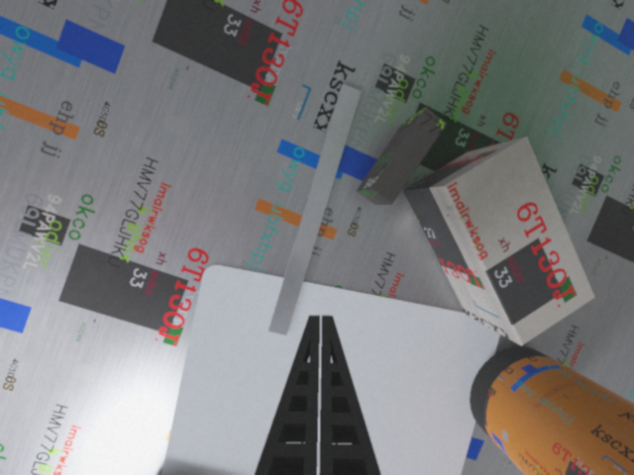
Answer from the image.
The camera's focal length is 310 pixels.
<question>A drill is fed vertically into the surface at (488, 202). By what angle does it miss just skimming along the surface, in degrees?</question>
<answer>90</answer>
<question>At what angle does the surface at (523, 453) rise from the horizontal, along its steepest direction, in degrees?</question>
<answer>90</answer>
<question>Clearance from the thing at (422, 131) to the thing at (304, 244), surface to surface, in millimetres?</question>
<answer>16</answer>
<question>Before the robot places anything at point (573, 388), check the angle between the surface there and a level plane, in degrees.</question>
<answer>90</answer>
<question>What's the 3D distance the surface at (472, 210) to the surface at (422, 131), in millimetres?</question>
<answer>49</answer>
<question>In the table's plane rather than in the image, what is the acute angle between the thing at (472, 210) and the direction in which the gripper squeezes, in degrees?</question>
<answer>59</answer>
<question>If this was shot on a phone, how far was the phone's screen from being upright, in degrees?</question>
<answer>80</answer>
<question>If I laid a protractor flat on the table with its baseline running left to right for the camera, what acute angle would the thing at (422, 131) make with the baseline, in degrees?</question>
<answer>55</answer>
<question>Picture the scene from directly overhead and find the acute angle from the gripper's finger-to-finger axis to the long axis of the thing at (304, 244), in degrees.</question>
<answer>74</answer>
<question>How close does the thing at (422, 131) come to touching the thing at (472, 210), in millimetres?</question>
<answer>10</answer>
